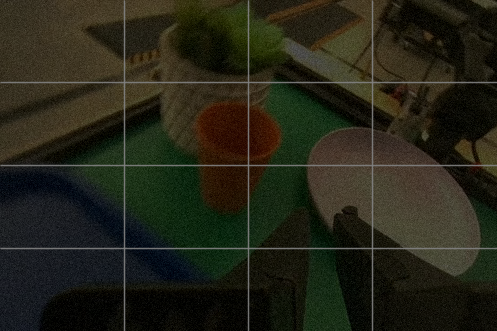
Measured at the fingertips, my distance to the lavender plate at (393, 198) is 0.36 m.
